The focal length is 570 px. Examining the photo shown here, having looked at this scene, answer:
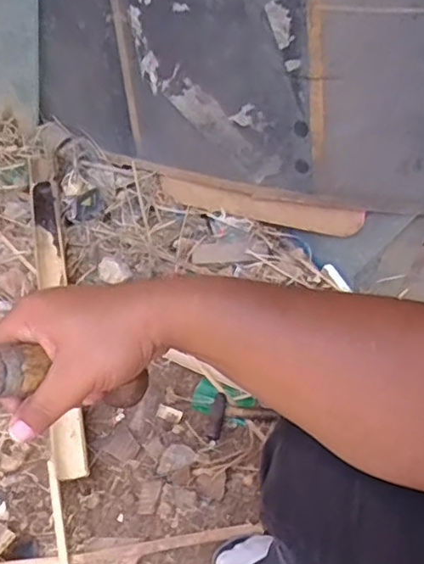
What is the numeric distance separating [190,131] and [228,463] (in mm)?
610

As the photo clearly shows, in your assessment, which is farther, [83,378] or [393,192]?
[393,192]

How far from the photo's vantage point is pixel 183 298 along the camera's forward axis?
355 millimetres

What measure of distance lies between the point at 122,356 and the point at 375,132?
687 mm

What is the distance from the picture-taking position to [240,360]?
0.350 meters

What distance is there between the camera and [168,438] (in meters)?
0.888

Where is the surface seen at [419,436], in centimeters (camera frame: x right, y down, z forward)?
(11.8, 8.8, 32.0)

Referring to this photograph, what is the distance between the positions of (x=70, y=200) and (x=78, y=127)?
233 millimetres

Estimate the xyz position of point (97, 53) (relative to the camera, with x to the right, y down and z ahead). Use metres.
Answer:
(-0.234, -0.461, 1.221)

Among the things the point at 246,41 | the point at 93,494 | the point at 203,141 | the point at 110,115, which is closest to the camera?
the point at 93,494

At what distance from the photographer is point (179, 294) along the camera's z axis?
14.04 inches

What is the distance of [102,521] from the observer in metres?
0.806

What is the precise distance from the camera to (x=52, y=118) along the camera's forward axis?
1396 millimetres

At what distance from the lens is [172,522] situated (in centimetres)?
79.0

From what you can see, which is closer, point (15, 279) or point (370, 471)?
point (370, 471)

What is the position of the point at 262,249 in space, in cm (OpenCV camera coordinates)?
(9.4, -5.8, 109.3)

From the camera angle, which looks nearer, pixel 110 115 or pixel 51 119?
pixel 110 115

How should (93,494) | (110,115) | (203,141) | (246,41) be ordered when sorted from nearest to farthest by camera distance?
(93,494)
(246,41)
(203,141)
(110,115)

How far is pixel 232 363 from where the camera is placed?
35.5cm

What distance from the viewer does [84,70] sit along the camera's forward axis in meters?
1.270

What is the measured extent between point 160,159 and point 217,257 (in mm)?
257

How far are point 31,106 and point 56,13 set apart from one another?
0.762ft

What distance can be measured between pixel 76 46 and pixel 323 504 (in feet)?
3.742
